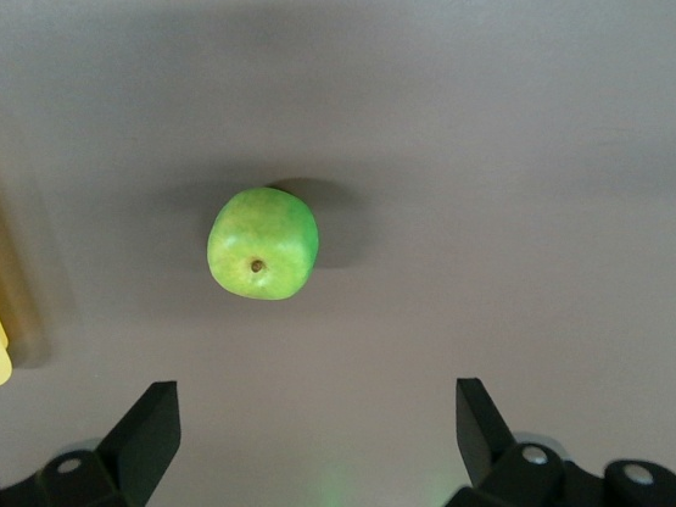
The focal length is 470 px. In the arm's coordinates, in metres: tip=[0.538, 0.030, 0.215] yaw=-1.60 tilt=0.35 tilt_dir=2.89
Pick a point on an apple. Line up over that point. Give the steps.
Apple: pixel (263, 244)
Going straight down, the gripper lands at: (353, 168)
Error right in the image ~ -0.056 m
Error up in the image ~ -0.029 m
Image right, in the arm's axes = (cos(yaw), sin(yaw)) = (cos(-1.60), sin(-1.60)) = (-0.029, -1.000)
Image up, in the arm's axes = (-sin(yaw), cos(yaw)) = (1.000, -0.029)
Move = error right * image right + error up * image up = -0.056 * (-0.029, -1.000) + (-0.029) * (1.000, -0.029) = (-0.027, 0.057) m
New position = tip + move = (0.538, 0.030) + (-0.027, 0.057) = (0.511, 0.087) m
Length of the move = sqrt((-0.027)**2 + 0.057**2) = 0.063 m
Lined up already (within 0.02 m)? 0.063 >= 0.02, so no
